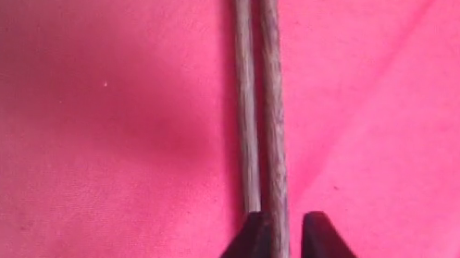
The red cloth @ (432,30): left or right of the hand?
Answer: right
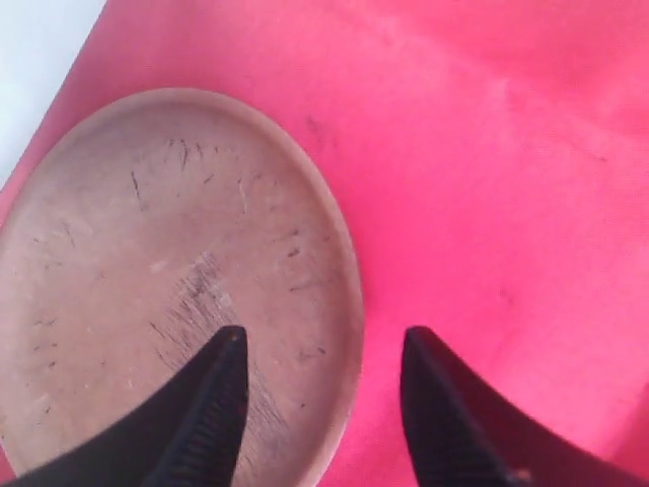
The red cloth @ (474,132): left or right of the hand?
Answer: right
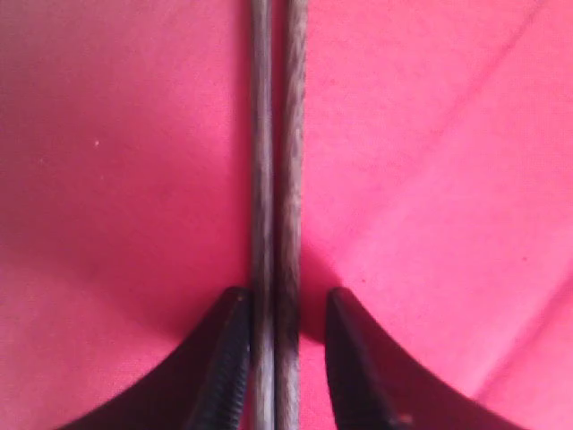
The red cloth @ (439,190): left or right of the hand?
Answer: right
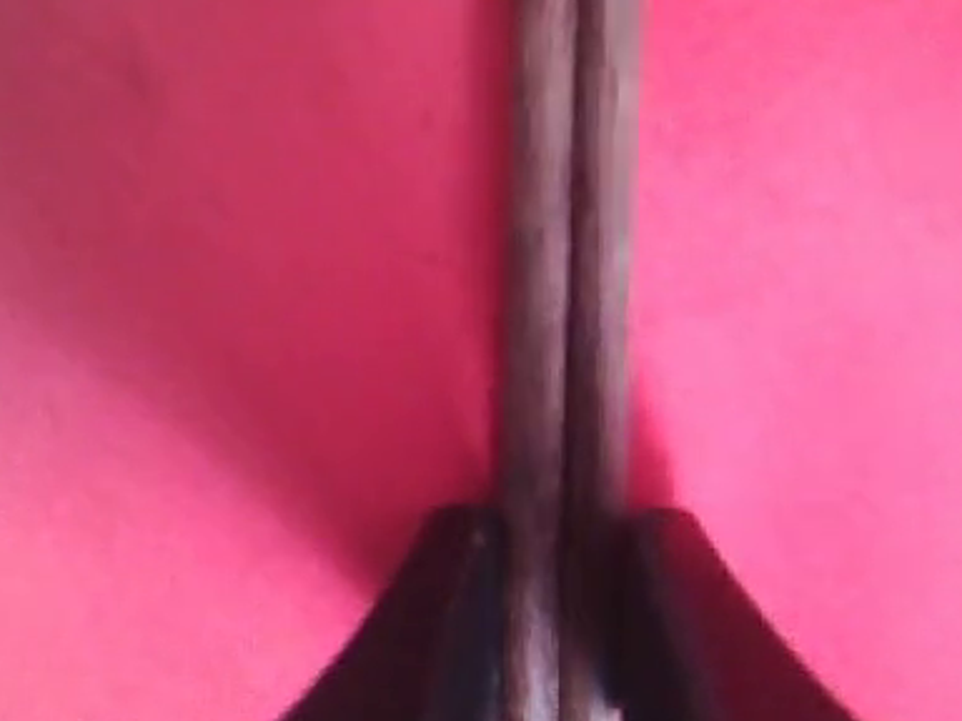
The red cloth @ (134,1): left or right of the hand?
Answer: left
